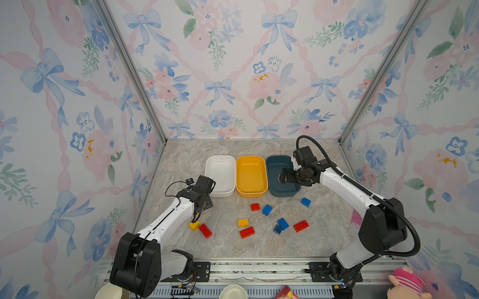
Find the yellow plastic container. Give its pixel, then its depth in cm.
(252, 173), 106.4 cm
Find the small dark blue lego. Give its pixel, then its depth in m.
(278, 229), 0.848 m
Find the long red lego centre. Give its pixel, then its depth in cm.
(245, 233), 83.9 cm
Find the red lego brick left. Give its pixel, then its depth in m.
(204, 230), 0.845 m
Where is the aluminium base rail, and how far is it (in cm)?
(261, 277), 74.6 cm
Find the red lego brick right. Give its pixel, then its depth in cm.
(303, 225), 86.2 cm
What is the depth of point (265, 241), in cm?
83.4
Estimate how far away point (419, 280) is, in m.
0.679
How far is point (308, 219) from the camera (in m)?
0.901
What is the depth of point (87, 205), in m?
0.641
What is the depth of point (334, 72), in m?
0.927
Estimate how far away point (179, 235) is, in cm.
85.0
